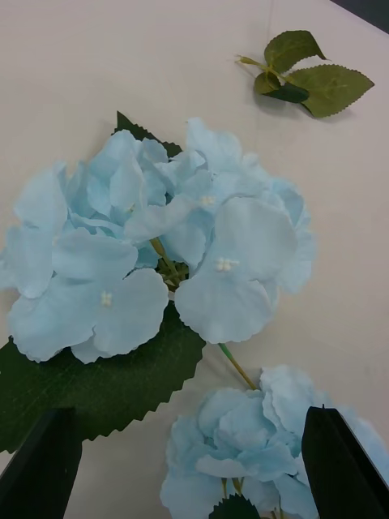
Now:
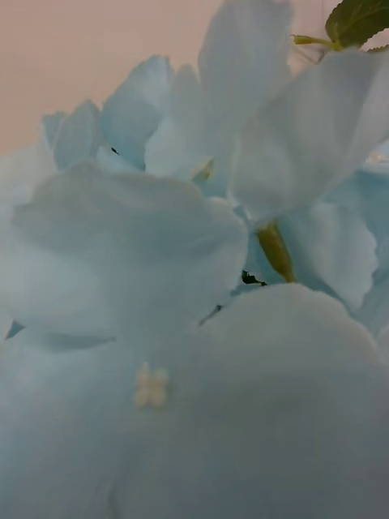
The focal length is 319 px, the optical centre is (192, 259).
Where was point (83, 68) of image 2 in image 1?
[85, 73]
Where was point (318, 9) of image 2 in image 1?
[264, 31]
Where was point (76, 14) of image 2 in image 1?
[81, 27]
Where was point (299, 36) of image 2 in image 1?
[246, 55]
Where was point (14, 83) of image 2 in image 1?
[37, 82]
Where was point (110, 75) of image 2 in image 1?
[104, 79]
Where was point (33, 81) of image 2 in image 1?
[50, 82]
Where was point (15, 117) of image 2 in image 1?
[39, 109]
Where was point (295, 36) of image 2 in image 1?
[242, 55]
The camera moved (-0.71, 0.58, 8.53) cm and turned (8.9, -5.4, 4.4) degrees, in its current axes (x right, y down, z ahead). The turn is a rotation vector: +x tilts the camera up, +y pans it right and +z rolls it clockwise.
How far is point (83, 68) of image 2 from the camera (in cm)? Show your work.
Match in image 1: (85, 73)
Lens distortion: small
With the camera's turn undone = (85, 73) rotated by (-8.9, 5.4, -4.4) degrees = (113, 145)
Shift in y = 145 - 68 = 77 px
Pixels from centre = 145 - 259 = -114 px
Depth = (focal length * move down - pixels from centre * move ahead) / shift = (319 * 0.58 - (-114) * 8.53) / 77 = (185.02 - (-972.42)) / 77 = 1157.44 / 77 = 15.0 cm
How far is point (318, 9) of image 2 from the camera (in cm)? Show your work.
Match in image 1: (264, 31)
Lens distortion: too large to triangulate
Depth by eye ~ 20.4 cm
